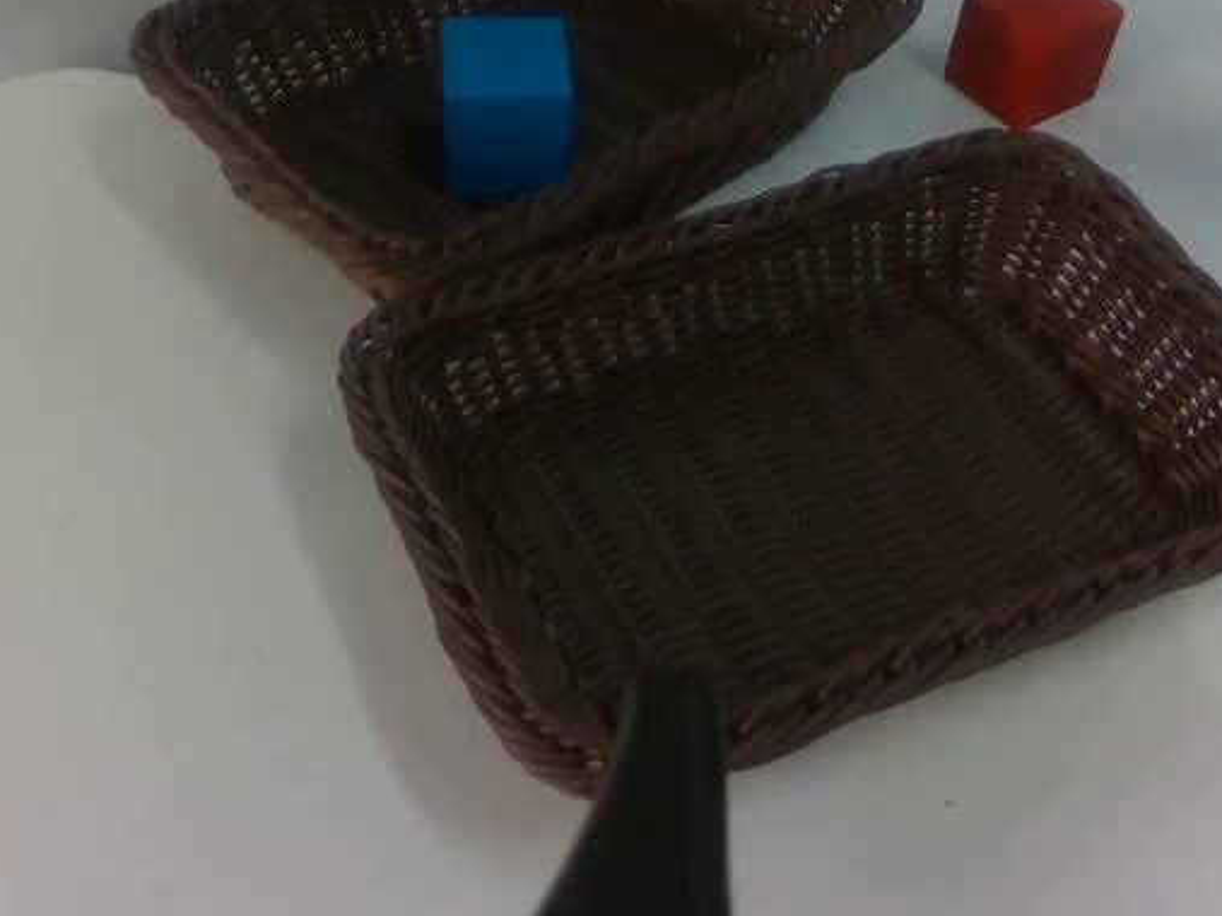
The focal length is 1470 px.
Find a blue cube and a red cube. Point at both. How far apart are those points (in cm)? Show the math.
Blue cube: at (512, 102), depth ≈ 56.1 cm
Red cube: at (1032, 39), depth ≈ 63.9 cm
Difference in the image plane ≈ 22.5 cm
Depth difference = 63.9 - 56.1 = 7.8 cm
Distance = √(difference in the image plane² + depth difference²) = √(22.5² + 7.8²) = 23.8 cm
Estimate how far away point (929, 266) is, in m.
0.572
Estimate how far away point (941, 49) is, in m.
0.709
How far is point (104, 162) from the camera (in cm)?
63.1
